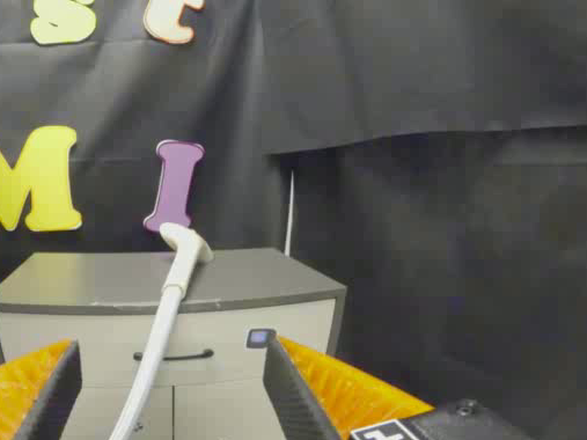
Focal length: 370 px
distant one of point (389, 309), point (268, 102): point (268, 102)
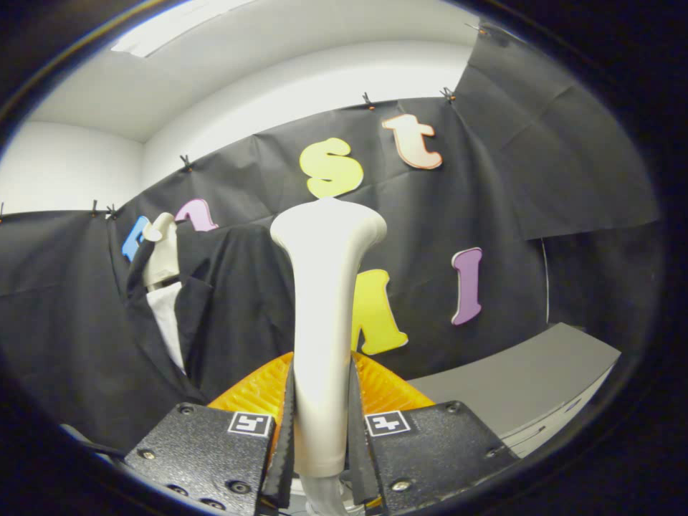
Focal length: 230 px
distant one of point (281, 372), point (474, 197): point (474, 197)
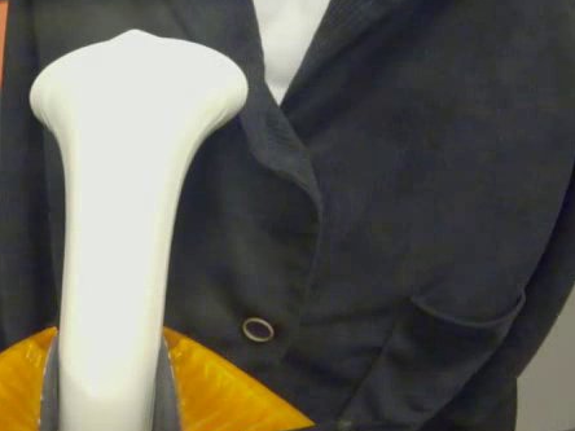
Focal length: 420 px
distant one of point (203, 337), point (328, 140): point (203, 337)
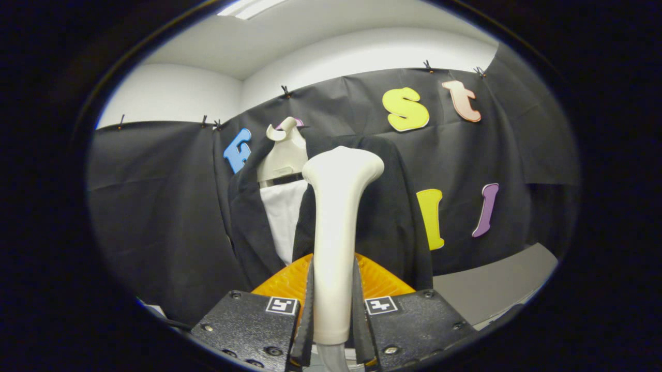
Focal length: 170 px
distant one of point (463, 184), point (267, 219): point (463, 184)
